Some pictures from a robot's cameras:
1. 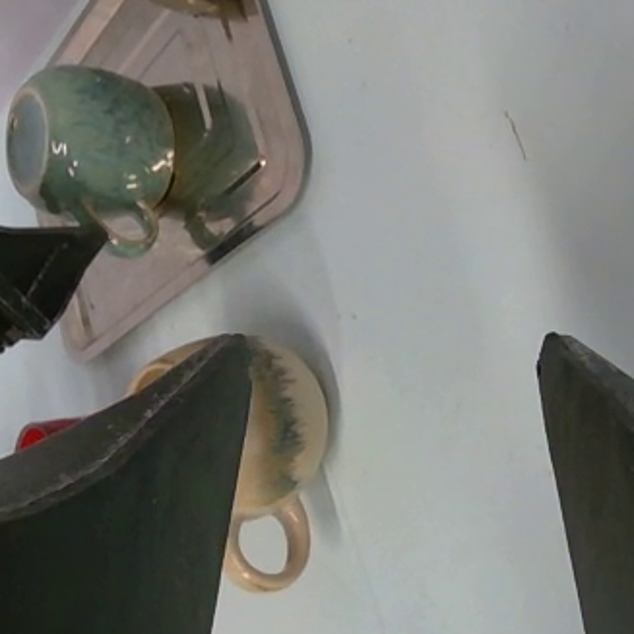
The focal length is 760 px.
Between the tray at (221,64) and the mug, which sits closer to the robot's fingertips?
The mug
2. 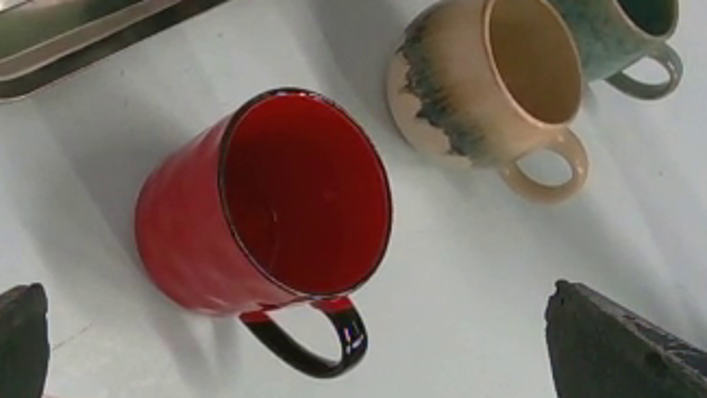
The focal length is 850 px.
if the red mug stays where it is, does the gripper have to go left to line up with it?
Yes
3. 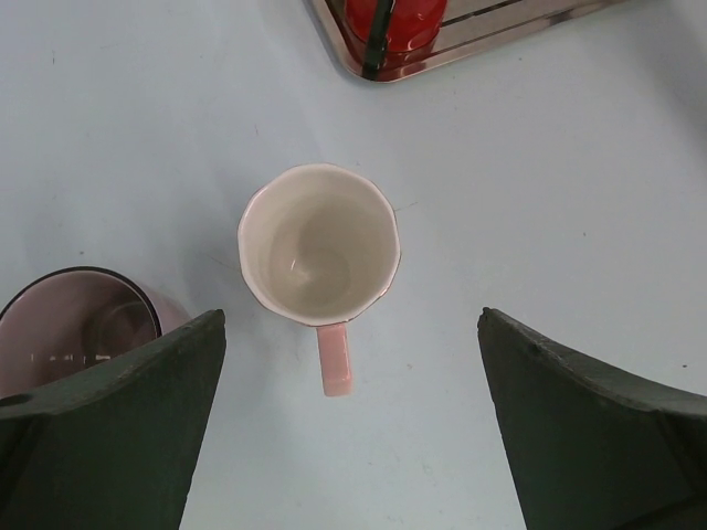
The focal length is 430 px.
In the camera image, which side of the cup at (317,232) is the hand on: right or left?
Right
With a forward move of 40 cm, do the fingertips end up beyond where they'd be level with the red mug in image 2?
Yes
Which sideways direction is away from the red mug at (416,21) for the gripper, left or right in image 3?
Left
